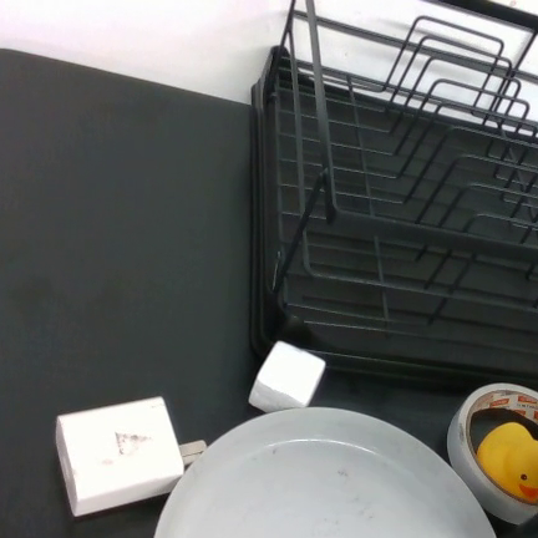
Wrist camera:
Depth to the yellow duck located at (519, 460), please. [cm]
47.0 centimetres.
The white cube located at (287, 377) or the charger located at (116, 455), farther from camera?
The white cube.
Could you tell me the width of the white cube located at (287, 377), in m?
0.035 metres.
